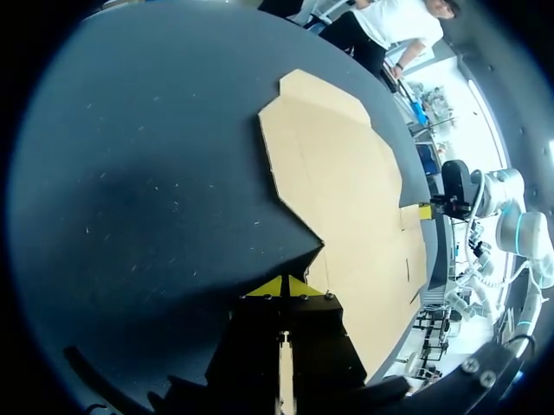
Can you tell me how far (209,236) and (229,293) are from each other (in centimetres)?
3.4

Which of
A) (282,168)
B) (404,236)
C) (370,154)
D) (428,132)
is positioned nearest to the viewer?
(282,168)

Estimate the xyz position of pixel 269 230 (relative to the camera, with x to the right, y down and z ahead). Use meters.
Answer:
(-0.010, 0.011, 0.114)

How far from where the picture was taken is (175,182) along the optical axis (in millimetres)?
85

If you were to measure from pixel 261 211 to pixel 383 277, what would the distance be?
0.574 ft

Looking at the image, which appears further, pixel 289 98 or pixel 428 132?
pixel 428 132

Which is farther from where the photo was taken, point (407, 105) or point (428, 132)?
point (428, 132)

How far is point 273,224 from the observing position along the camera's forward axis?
0.117 meters

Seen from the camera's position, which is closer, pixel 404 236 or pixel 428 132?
pixel 404 236

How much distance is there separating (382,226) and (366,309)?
0.333 ft

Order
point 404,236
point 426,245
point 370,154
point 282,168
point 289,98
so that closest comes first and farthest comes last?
point 282,168
point 289,98
point 370,154
point 404,236
point 426,245

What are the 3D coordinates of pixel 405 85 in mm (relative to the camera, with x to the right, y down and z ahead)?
(1074, -1146, 1045)

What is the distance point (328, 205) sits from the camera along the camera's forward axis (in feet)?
0.488

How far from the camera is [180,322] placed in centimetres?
7.2

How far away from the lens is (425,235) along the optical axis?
0.368m

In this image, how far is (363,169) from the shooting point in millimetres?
198

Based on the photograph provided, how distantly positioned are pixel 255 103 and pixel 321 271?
0.142 metres

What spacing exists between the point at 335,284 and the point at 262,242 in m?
0.073

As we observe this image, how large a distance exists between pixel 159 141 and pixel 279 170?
0.082m

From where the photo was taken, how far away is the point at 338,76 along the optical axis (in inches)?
9.52

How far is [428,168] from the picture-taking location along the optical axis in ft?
9.344

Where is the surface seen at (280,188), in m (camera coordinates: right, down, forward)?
(-0.003, -0.017, 0.122)

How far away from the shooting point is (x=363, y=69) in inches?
15.43
